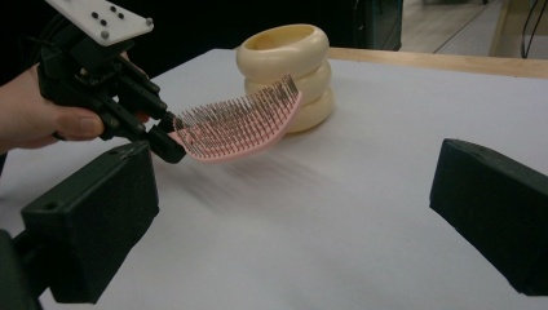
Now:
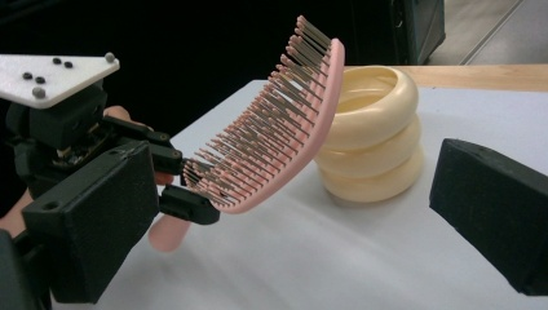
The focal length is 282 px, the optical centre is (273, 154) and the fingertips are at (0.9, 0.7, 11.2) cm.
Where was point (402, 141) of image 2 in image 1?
[314, 81]
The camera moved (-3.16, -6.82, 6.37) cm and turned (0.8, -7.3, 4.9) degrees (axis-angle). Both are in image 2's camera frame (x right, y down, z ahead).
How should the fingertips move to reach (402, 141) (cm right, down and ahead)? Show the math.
In image 1: (314, 81)
Lens distortion: small
Corrected for the turn = (314, 81) rotated by (-0.8, 7.3, -4.9) degrees = (345, 79)
Disparity in y = 79 − 141 = -62 px
Pixels from centre = 79 − 154 = -75 px
Depth = (focal length × move down − pixels from centre × move ahead) / disparity = (282 × (-6.82) − (-75) × 6.37) / (-62) = (-1923.24 − (-477.75)) / (-62) = -1445.49 / (-62) = 23.3 cm
Right of the camera = (x − centre x) × depth / focal length = (402 − 273) × 23.3 / 282 = 10.7 cm
Down from the camera = (y − centre y) × depth / focal length = (141 − 154) × 23.3 / 282 = -1.1 cm
Offset = (right, down, depth) − fingertips = (10.7, -1.1, 23.3) − (0.9, 0.7, 11.2) = (9.8, -1.8, 12.1) cm
Would closing now pinch that exact spot? no
